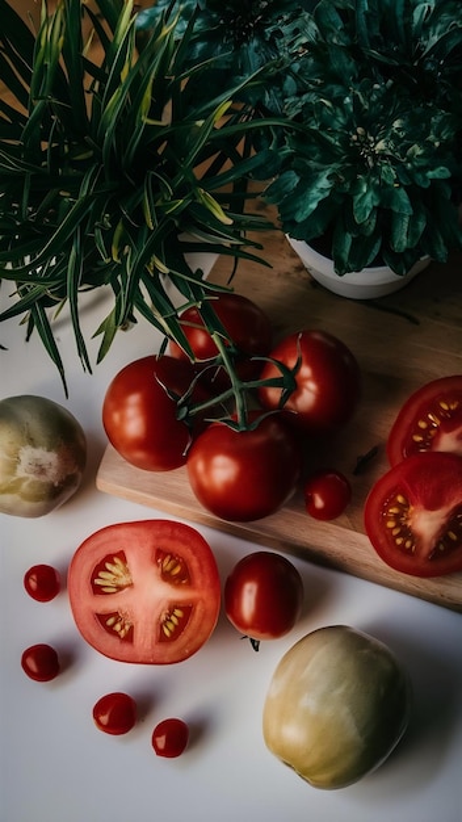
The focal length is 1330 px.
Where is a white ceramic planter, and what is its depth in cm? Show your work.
Position in the image: (355, 279)
Endpoints: (292, 247), (404, 285)
Span in pixels = √((404 - 292)² + (285 - 247)²) = 118 px
Physical span ≈ 6.4 cm
Distance from the camera = focal length · physical span / span in pixels = 1330 · 6.4 / 118 = 72.1 cm
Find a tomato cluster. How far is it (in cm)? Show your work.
Position in the image: (231, 405)
Endpoints: (108, 433), (360, 378)
Span in pixels = √((360 - 108)² + (433 - 378)²) = 258 px
Physical span ≈ 13.4 cm
Distance from the camera = focal length · physical span / span in pixels = 1330 · 13.4 / 258 = 69.1 cm
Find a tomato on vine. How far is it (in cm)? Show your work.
Position in the image: (244, 468)
Endpoints: (192, 489), (298, 445)
Span in pixels = √((298 - 192)² + (489 - 445)²) = 115 px
Physical span ≈ 5.9 cm
Distance from the camera = focal length · physical span / span in pixels = 1330 · 5.9 / 115 = 68.2 cm
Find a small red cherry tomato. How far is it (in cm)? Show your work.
Position in the image: (264, 596)
Endpoints: (256, 648), (268, 552)
Span in pixels = √((268 - 256)² + (648 - 552)²) = 97 px
Physical span ≈ 5.0 cm
Distance from the camera = focal length · physical span / span in pixels = 1330 · 5.0 / 97 = 68.6 cm
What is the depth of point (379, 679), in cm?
66.1
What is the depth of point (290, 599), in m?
0.690
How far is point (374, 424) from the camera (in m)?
0.722
